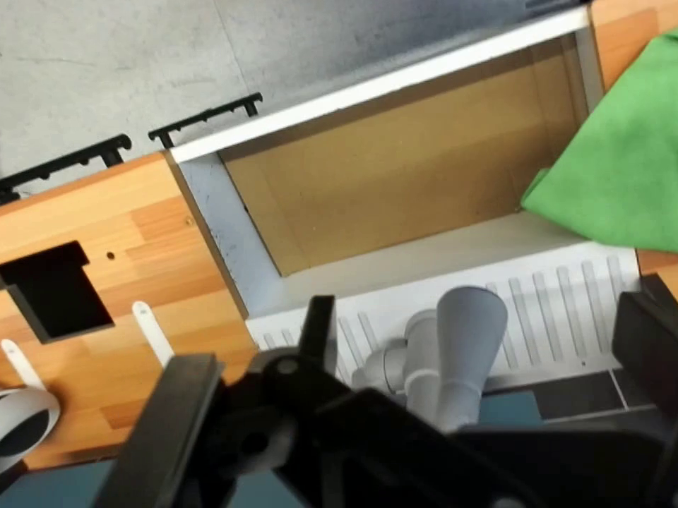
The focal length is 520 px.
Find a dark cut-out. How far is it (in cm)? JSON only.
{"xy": [54, 293], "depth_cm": 50.2}
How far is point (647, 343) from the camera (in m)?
0.141
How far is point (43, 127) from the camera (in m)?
1.103
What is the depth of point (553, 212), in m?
0.375
